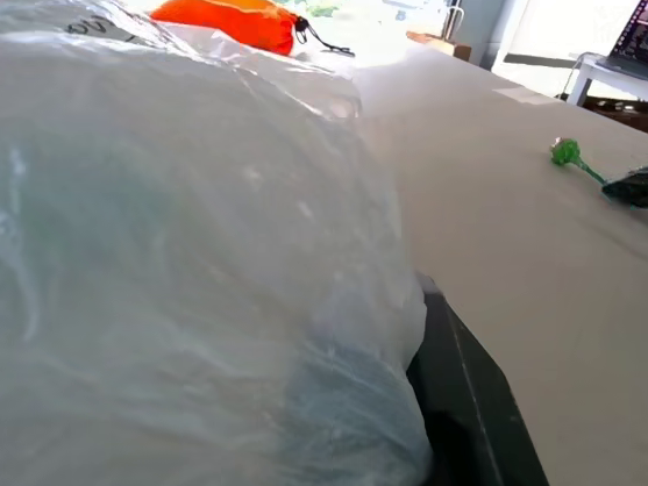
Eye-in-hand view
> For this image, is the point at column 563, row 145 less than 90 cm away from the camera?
Yes
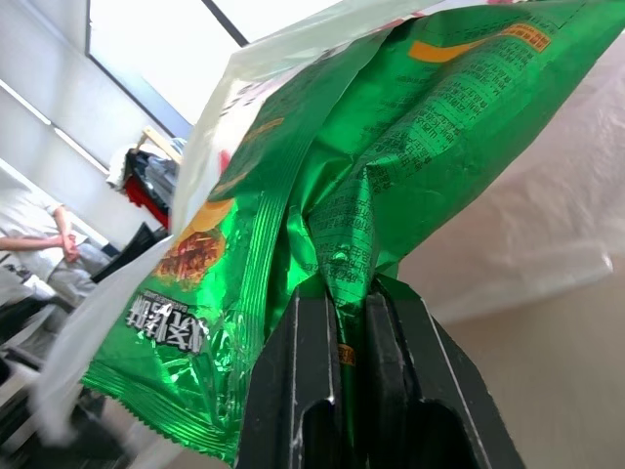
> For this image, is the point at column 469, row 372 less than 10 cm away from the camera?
Yes
